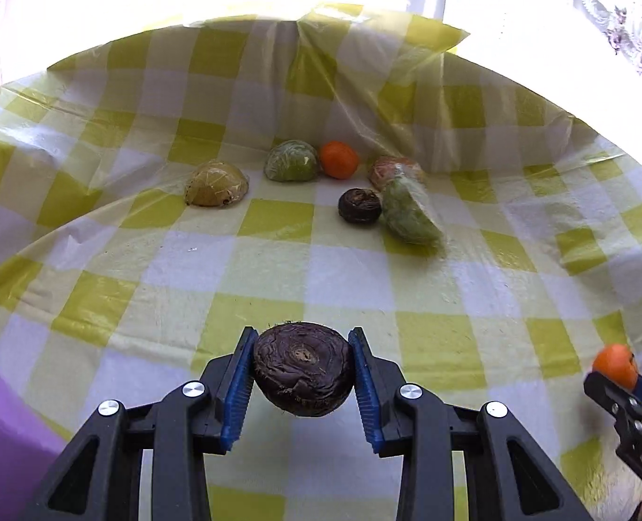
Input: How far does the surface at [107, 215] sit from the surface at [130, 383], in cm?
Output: Estimated: 17.0cm.
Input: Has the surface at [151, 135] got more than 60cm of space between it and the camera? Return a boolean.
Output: False
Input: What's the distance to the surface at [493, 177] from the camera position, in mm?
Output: 327mm, roughly.
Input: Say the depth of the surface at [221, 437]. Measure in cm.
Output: The camera is 5.9cm from the surface at [221, 437].
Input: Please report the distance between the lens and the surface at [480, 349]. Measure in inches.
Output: The surface at [480, 349] sits about 6.5in away.
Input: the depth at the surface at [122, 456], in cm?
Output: About 4.7cm from the camera.
